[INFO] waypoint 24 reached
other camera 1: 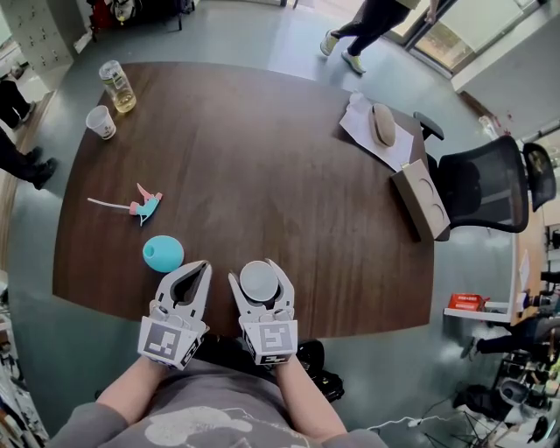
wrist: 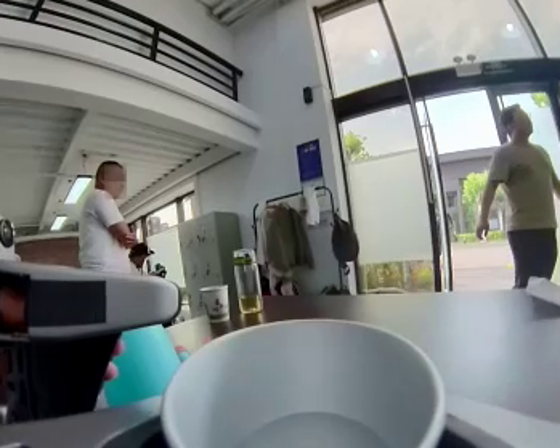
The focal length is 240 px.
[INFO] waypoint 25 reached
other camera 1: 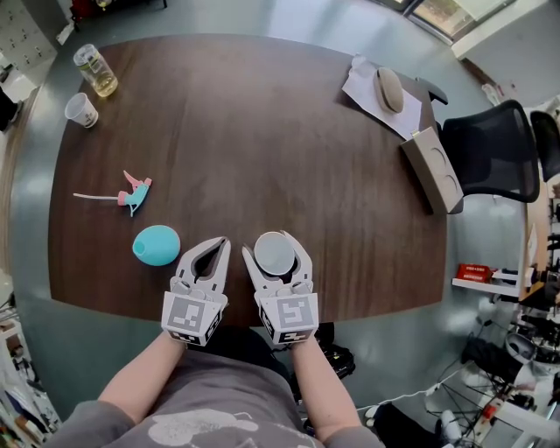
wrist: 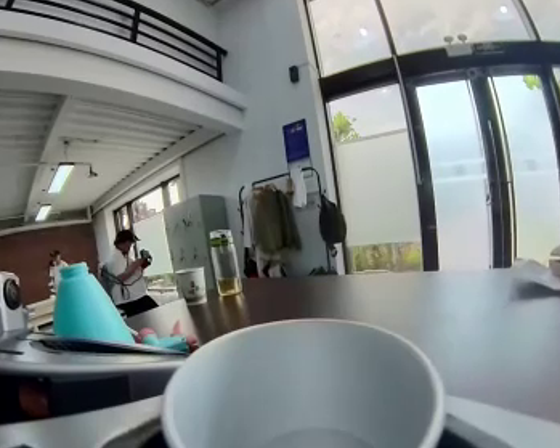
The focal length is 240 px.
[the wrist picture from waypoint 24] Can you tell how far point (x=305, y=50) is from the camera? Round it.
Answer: 285 cm
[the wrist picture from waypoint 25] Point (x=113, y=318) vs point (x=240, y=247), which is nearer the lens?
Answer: point (x=113, y=318)
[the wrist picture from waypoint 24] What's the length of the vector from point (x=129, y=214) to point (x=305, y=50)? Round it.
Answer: 517 cm
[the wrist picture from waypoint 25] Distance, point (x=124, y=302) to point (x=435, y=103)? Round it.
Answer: 394 cm
